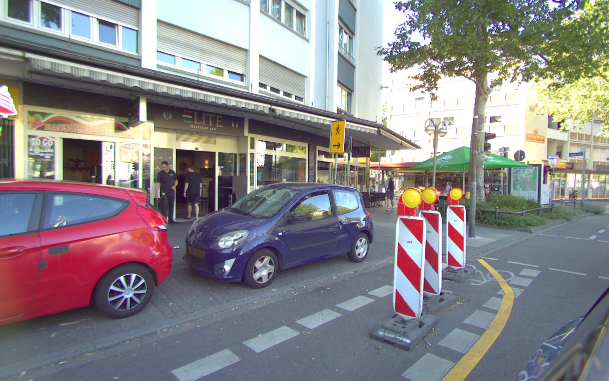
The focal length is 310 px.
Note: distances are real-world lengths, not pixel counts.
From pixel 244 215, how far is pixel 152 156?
5.52 metres

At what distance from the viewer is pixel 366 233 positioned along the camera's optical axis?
6.20 metres

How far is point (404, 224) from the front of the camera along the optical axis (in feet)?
35.4

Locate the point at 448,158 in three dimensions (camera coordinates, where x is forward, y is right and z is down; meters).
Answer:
(15.10, 7.11, -1.30)

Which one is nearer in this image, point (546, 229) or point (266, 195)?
point (266, 195)

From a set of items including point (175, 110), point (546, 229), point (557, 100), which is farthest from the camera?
point (557, 100)

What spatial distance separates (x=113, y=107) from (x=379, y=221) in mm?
9016

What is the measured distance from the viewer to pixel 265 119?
11591 millimetres

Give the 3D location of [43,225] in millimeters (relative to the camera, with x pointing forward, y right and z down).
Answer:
(3015, -2457, 360)

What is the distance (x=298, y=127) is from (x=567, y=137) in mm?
34260

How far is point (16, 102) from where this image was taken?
277 inches

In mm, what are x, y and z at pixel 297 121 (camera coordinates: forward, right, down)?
(11706, -99, -2352)

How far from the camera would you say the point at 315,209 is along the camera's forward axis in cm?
596

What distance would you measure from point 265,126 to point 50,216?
8557 mm

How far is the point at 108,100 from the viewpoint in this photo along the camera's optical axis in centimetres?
825

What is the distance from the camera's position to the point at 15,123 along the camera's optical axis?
278 inches

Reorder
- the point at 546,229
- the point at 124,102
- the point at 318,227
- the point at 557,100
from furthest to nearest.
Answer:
the point at 557,100 > the point at 546,229 > the point at 124,102 > the point at 318,227

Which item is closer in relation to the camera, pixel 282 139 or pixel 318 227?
pixel 318 227

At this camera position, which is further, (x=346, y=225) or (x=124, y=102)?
(x=124, y=102)

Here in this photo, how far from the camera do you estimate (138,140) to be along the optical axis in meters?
8.79

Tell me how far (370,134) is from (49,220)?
45.5ft

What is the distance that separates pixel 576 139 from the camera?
110ft

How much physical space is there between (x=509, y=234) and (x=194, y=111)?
10.1m
